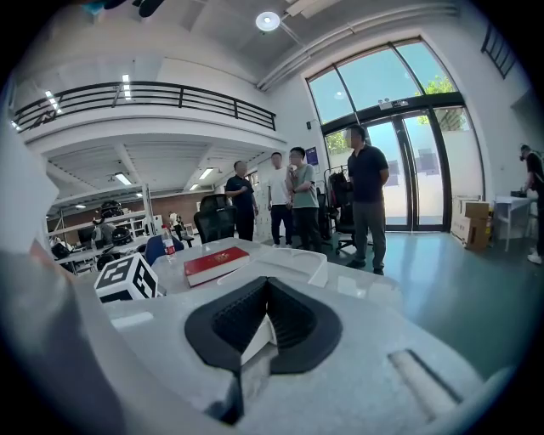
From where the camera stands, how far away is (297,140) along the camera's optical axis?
307.8cm

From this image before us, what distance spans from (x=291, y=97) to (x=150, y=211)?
4.375 meters

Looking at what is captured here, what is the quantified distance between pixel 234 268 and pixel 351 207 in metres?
2.273

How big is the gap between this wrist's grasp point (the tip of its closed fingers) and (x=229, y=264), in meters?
0.441

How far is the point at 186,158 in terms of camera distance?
10.167ft

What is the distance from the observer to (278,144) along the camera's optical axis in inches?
125.28

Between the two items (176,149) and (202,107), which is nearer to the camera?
(202,107)

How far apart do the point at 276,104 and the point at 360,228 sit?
13.606ft

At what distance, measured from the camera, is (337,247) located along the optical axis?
2.004 meters

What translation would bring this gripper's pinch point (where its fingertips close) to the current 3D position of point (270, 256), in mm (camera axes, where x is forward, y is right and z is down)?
(306, 10, 82)

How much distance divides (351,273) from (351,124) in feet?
10.834

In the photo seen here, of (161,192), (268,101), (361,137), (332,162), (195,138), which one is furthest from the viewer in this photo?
(161,192)

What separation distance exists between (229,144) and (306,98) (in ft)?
7.801

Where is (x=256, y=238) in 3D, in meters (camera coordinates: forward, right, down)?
(4.032, -0.430, 0.733)

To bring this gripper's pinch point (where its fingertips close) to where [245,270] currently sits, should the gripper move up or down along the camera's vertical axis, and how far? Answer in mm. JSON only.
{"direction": "down", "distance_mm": 103}

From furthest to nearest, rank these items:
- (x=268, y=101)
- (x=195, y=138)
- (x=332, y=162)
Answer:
1. (x=268, y=101)
2. (x=332, y=162)
3. (x=195, y=138)

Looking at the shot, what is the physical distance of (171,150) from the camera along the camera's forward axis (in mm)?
2499

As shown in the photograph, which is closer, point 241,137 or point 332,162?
point 241,137

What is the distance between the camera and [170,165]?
315.5 centimetres

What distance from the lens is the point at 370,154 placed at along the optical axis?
1012 millimetres

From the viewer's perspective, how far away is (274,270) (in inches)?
12.67

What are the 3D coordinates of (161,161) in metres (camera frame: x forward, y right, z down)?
(2.765, -2.965, -1.498)

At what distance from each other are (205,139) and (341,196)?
9.281ft

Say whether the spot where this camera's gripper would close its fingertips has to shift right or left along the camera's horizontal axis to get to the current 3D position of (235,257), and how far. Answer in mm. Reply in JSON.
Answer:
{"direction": "left", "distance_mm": 145}

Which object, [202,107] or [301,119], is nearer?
[202,107]

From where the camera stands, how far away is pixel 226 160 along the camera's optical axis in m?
4.010

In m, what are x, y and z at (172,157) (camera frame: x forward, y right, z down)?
(2.812, -2.607, -1.559)
